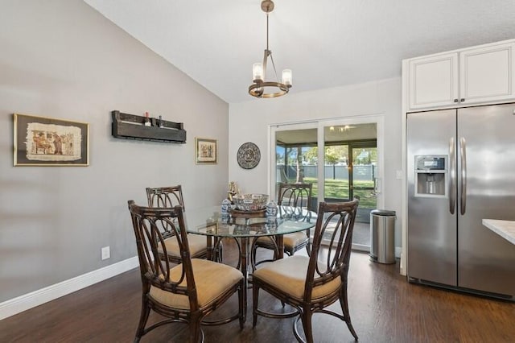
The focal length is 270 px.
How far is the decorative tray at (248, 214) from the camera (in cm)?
252.9
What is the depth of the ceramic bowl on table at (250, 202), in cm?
259.4
